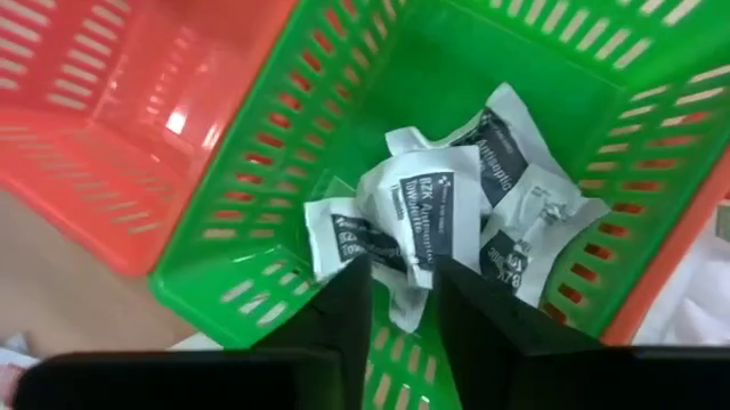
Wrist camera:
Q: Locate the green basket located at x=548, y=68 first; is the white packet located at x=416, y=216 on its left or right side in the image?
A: left
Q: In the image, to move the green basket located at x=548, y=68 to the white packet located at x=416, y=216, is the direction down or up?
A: down
